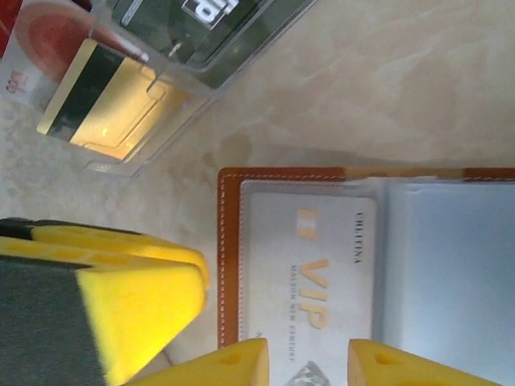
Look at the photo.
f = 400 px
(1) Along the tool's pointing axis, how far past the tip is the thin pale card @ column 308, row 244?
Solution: About 6.2cm.
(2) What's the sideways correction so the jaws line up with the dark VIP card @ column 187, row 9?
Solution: 5.0cm to the left.
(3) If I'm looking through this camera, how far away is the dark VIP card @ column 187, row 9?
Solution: About 16.4cm.
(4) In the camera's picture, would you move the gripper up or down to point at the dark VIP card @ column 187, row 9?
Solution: Up.
